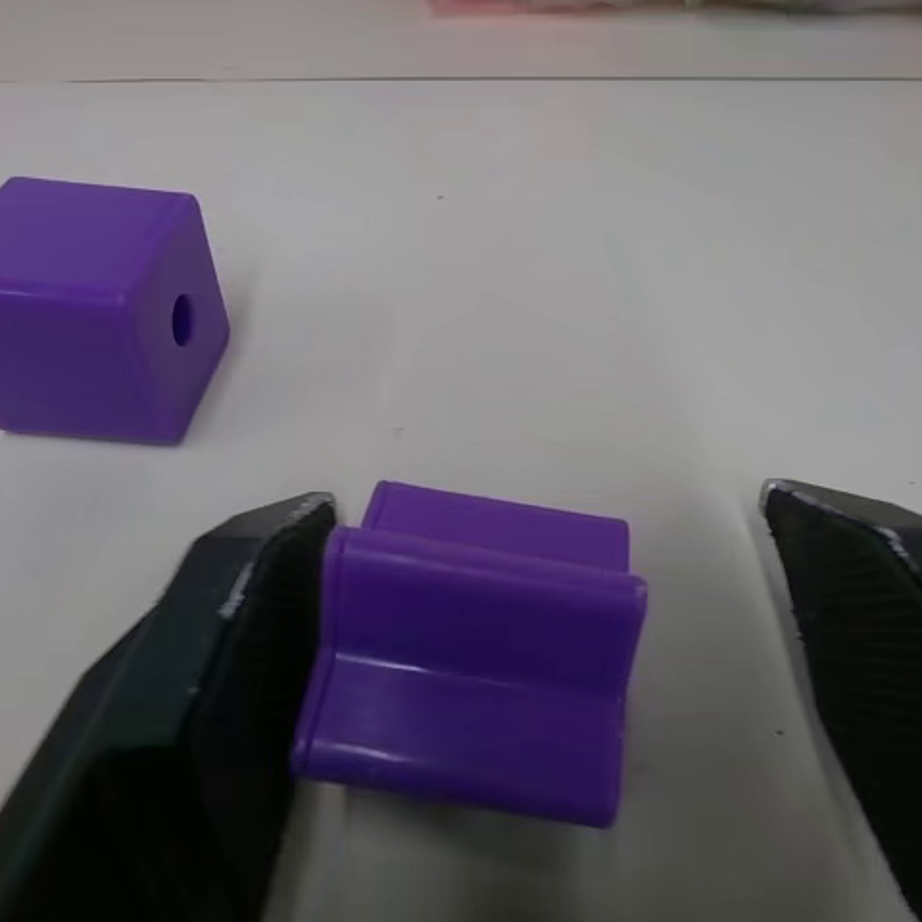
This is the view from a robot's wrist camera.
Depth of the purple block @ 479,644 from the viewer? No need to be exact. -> That's 7 centimetres.
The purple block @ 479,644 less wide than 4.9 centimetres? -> yes
